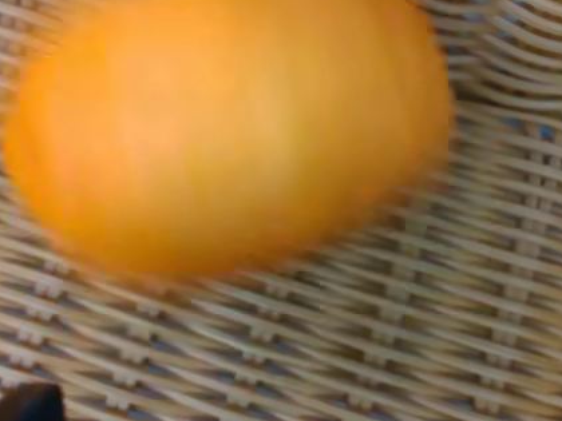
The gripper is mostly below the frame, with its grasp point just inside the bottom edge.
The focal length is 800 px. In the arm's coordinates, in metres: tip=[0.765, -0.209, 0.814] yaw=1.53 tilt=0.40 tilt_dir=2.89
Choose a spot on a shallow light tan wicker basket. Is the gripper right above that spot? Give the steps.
Shallow light tan wicker basket: at (428, 377)
Where the gripper would land: (315, 350)
Gap right in the image ≈ 0.025 m
Gap up in the image ≈ -0.006 m
Image right, in the arm's axes = (cos(yaw), sin(yaw)) = (cos(1.53), sin(1.53)) = (0.041, 0.999)
Image up, in the arm's axes = (-sin(yaw), cos(yaw)) = (-0.999, 0.041)
Move = gap right × image right + gap up × image up = 0.025 × (0.041, 0.999) + (-0.006) × (-0.999, 0.041) = (0.007, 0.025) m
Goal = tip + move = (0.765, -0.209) + (0.007, 0.025) = (0.772, -0.184) m
Distance to move = √(0.007² + 0.025²) = 0.026 m
Lined up (within 0.02 m)? 0.026 ≥ 0.02, so no
